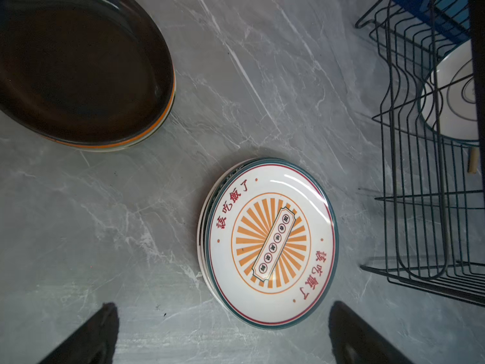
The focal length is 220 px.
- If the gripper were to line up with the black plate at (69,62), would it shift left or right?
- Left.
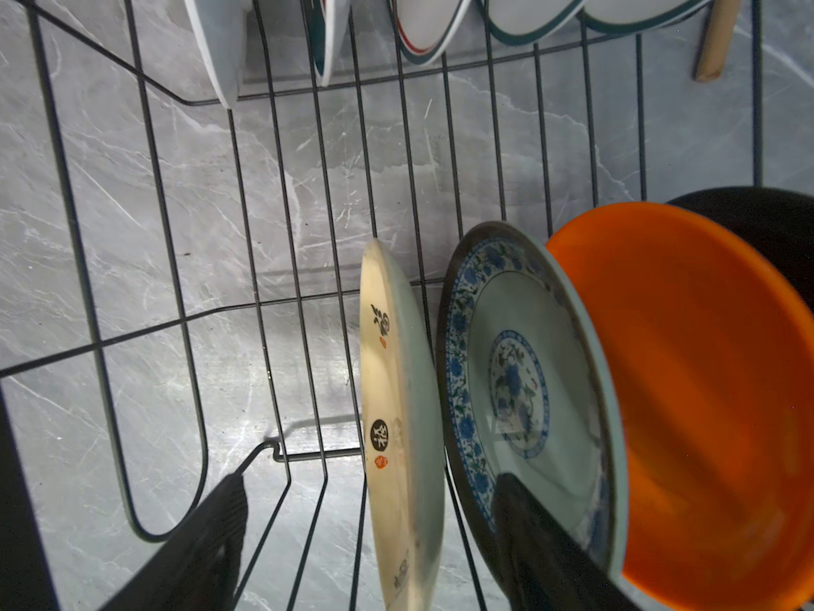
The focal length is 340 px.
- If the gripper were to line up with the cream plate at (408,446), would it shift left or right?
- Right.
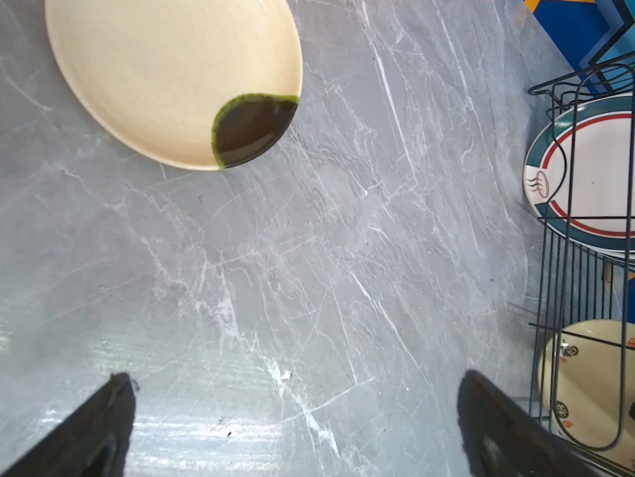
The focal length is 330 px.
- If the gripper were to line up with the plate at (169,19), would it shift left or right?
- Left.
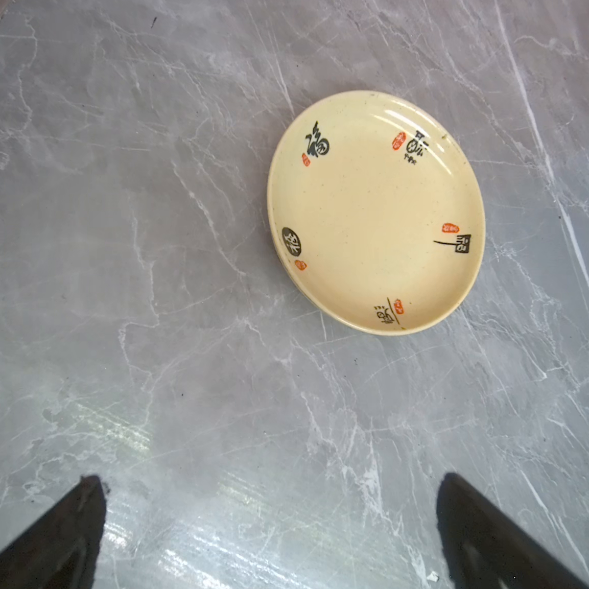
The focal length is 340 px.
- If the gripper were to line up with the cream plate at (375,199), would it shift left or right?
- Right.
